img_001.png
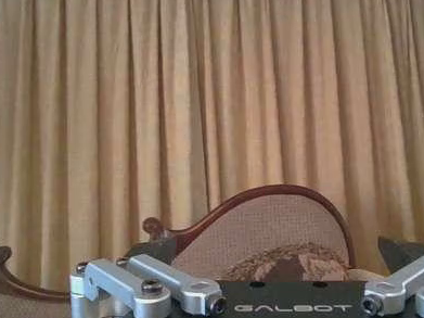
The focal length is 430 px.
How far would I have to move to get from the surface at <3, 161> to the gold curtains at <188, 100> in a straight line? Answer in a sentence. A string stretched from the surface at <3, 161> to the gold curtains at <188, 100> would measure 0.97m.
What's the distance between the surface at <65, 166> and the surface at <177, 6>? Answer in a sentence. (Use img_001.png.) As the crow flies, the surface at <65, 166> to the surface at <177, 6> is 1.04m.
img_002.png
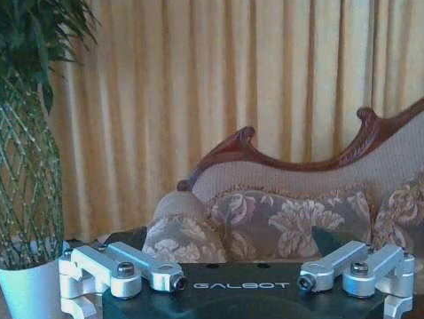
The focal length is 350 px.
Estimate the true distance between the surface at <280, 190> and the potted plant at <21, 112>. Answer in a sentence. The real-world distance between the surface at <280, 190> and the potted plant at <21, 112> is approximately 1.18m.
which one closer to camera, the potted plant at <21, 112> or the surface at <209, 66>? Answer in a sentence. Comparing the potted plant at <21, 112> and the surface at <209, 66>, the smaller distance from the camera belongs to the potted plant at <21, 112>.
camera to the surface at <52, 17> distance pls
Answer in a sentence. In this image, the depth of the surface at <52, 17> is roughly 1.45m.
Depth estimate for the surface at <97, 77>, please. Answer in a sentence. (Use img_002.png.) The distance from the camera to the surface at <97, 77> is 2.14m.
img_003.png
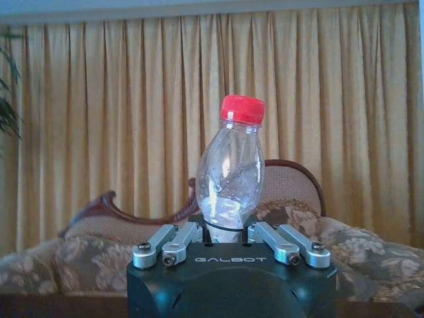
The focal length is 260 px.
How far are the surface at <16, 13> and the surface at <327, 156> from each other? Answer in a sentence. The direct distance between the surface at <16, 13> and the surface at <327, 156> works out to 2.78m.
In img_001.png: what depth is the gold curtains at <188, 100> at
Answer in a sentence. Measured from the camera, the gold curtains at <188, 100> are 2.26m away.
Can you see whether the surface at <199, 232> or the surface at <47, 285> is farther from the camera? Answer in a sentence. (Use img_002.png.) Depth comparison of the surface at <199, 232> and the surface at <47, 285>: the farther is the surface at <47, 285>.
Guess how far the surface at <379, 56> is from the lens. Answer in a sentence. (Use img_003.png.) The surface at <379, 56> has a depth from the camera of 2.15m.
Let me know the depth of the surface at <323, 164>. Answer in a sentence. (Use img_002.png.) The camera is separated from the surface at <323, 164> by 1.68m.
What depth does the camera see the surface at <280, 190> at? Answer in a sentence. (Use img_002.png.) Seen from the camera, the surface at <280, 190> lies at a depth of 1.53m.
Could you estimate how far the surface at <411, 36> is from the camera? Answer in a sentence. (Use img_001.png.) The camera's distance to the surface at <411, 36> comes out to 2.44m.
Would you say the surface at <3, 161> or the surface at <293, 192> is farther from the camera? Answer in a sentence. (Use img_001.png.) Looking at the surface at <3, 161> and the surface at <293, 192>, the one further back is the surface at <3, 161>.
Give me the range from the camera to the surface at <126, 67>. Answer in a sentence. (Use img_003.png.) Looking through the camera, the surface at <126, 67> is about 2.27m away.
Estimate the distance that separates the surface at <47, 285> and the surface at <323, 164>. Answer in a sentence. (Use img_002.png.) Going straight from the surface at <47, 285> to the surface at <323, 164> covers 1.42m.
